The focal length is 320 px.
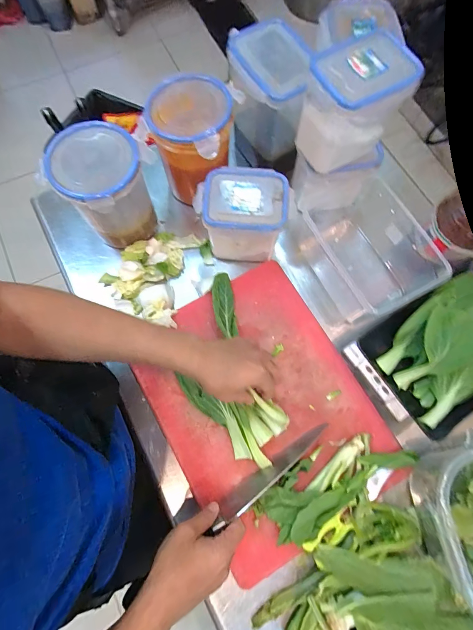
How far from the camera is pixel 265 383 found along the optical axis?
0.418 meters

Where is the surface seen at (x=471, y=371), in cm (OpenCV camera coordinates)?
(31.7, 7.7, 42.6)

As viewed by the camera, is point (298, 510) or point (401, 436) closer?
point (298, 510)

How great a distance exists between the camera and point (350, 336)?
0.528 meters

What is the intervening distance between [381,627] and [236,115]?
0.806 meters

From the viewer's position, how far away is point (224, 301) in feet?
1.742

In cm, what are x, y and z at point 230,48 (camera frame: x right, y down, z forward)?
(-1.0, -39.7, 47.0)

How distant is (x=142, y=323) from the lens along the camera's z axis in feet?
1.262

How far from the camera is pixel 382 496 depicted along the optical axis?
46.1 cm

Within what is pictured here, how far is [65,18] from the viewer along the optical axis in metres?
2.028

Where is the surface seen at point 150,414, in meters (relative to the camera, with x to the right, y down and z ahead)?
(-0.136, 0.157, 0.501)

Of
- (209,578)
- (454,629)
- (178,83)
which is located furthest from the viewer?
(178,83)

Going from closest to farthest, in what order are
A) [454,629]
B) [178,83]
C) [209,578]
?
[209,578] → [454,629] → [178,83]

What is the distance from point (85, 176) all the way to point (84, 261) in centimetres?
18.6

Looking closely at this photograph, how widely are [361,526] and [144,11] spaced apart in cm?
250.8

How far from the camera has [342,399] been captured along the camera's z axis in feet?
1.618

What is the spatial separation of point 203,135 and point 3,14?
2.392 metres

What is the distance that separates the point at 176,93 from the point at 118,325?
37.2 cm

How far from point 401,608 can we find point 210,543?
0.248 metres

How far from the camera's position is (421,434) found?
496mm

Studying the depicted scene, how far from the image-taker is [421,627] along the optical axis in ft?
1.217

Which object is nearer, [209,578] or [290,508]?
[209,578]
